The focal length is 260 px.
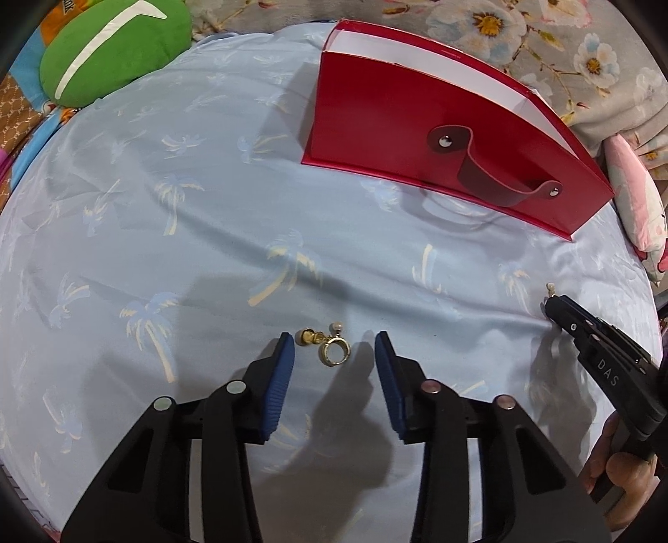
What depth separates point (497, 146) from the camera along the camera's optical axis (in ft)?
0.483

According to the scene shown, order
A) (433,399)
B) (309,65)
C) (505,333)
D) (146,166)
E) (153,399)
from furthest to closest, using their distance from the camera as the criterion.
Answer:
(309,65)
(146,166)
(505,333)
(153,399)
(433,399)

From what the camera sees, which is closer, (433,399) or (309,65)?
(433,399)

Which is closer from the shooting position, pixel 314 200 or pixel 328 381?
pixel 328 381

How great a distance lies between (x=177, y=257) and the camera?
0.447 feet

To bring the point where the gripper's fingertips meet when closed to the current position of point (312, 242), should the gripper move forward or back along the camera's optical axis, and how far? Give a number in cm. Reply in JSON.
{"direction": "forward", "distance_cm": 2.3}

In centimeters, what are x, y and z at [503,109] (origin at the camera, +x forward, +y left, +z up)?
(11.9, -11.5, 11.0)

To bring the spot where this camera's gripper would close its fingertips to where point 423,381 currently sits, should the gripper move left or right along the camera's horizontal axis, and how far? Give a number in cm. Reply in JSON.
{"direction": "right", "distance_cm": 3.1}

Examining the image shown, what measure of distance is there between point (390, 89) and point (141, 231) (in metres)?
0.190

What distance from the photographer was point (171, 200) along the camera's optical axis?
15.4 centimetres

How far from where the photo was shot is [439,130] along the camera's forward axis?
0.486 feet

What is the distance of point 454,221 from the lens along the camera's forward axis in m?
0.183

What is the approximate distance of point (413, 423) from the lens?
65 millimetres

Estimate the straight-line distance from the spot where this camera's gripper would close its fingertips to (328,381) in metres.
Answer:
0.023

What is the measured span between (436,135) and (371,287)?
0.384 feet

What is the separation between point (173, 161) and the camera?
0.173 meters

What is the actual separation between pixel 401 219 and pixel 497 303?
0.093 metres

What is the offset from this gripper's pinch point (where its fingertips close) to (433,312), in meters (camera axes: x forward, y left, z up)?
(0.013, -0.060, 0.010)

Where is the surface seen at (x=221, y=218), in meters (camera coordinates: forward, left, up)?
(0.153, 0.072, 0.034)

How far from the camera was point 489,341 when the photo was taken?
14.0 centimetres

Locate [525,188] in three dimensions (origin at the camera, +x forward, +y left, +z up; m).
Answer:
(0.174, -0.171, 0.074)

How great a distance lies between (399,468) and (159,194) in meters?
0.236

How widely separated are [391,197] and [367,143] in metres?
0.045

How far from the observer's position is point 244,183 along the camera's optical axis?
170mm

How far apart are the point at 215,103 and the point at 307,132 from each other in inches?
5.08

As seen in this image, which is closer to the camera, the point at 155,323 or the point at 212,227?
the point at 155,323

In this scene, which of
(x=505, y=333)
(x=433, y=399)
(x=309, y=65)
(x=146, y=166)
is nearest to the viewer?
(x=433, y=399)
